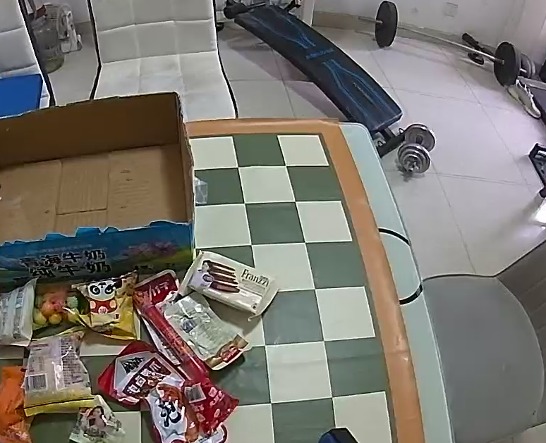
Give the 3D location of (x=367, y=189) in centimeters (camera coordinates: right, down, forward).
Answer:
(15.9, -5.6, 71.5)

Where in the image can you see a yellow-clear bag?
(56,375)

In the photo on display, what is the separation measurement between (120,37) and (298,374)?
4.146ft

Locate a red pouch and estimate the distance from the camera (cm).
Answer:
[175,406], 46.3 cm

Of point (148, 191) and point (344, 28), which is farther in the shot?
point (344, 28)

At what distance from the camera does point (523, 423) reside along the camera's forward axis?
78.8 cm

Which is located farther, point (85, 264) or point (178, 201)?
point (178, 201)

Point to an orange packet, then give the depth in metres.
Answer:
(13,408), 0.401 metres

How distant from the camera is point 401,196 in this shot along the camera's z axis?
1.680m

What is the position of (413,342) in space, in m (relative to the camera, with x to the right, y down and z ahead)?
(0.200, 0.156, 0.568)

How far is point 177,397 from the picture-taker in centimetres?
47.0

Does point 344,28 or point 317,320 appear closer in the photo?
point 317,320

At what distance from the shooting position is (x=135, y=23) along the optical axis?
1301mm

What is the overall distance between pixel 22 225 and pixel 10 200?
0.209 feet

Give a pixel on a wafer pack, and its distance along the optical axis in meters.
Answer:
[235, 283], 0.550 meters

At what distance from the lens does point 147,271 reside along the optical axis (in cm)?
55.7

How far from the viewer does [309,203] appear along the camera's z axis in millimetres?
681

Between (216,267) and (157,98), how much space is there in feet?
0.922

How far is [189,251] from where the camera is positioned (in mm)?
546

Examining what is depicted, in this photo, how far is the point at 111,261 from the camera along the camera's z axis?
0.525m

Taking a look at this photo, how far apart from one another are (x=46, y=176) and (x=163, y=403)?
427 mm
